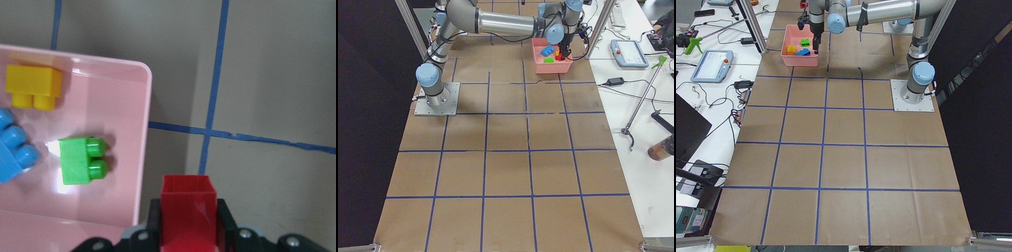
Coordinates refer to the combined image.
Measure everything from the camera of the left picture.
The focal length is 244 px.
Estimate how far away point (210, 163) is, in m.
0.364
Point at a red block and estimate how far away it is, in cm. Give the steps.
Position in the image: (188, 202)
Opposite edges: (161, 213), (217, 213)
Size in pixels = 217 − 161 = 56 px
Actual size ≈ 3.1 cm
Distance = focal length × actual size / size in pixels = 244 × 3.1 / 56 = 13.5 cm
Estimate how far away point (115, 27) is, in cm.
35.4
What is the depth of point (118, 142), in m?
0.363
